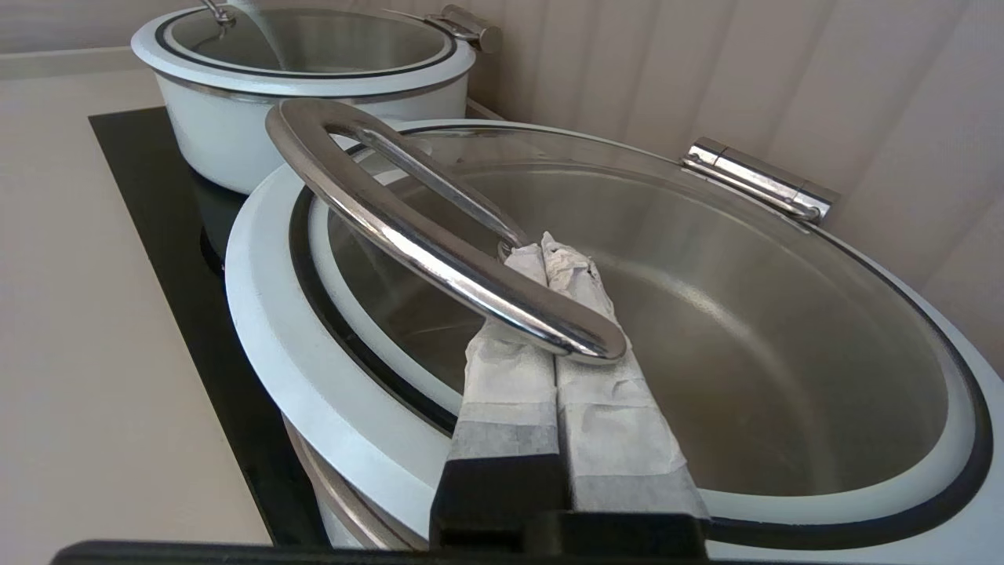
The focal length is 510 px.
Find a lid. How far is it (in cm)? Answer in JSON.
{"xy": [294, 49], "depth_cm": 61.0}
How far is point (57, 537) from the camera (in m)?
0.252
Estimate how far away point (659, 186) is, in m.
0.353
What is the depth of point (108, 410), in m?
0.313
